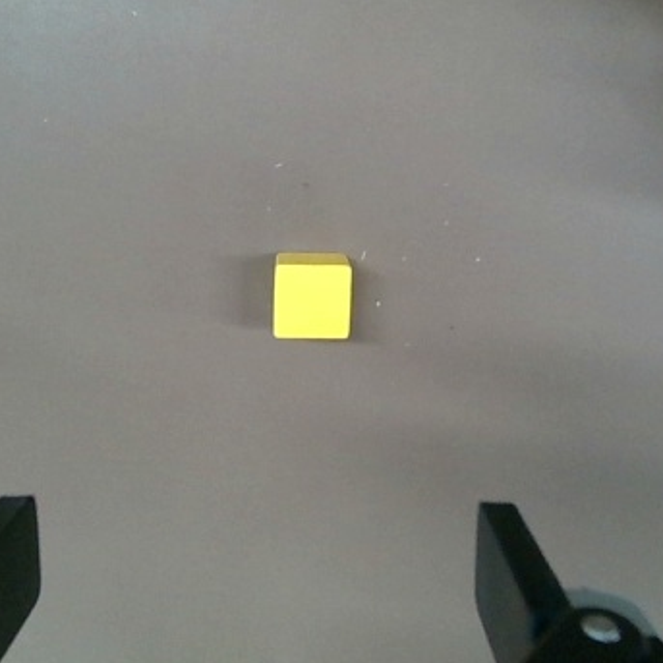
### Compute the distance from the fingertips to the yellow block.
32.1 centimetres

